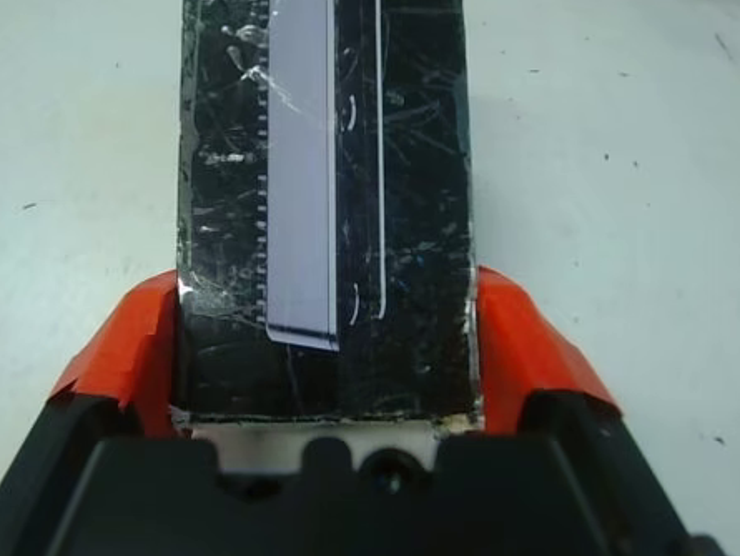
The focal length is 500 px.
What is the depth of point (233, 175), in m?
0.11
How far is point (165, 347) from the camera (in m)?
0.10
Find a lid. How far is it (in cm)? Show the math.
Position in the image: (323, 158)
Opposite edges: (180, 166), (468, 166)
Apparent size = 468 - 180 = 288 px
Actual size ≈ 6.1 cm
Distance = focal length · actual size / apparent size = 500 · 6.1 / 288 = 10.6 cm
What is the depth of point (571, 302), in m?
0.14
